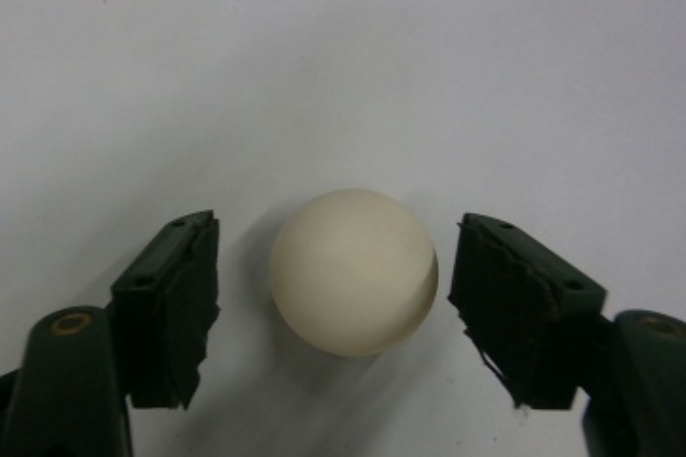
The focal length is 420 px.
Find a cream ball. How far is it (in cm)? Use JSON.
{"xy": [353, 273], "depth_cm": 8.4}
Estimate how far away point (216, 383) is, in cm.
11.0
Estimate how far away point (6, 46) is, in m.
0.13
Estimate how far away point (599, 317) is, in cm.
6.4
